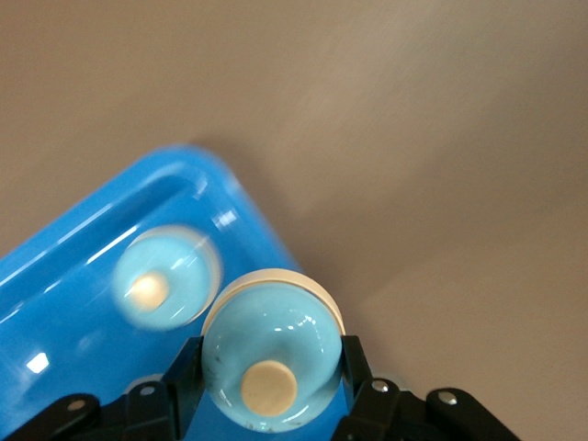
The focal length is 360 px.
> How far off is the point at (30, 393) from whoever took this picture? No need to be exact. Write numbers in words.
Two hundred forty-two millimetres.
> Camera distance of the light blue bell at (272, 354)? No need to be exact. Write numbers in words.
One hundred twenty-four millimetres.
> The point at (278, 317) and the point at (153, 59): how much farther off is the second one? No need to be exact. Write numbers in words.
Ninety-seven millimetres.
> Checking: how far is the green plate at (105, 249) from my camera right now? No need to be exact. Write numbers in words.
Not in the image.
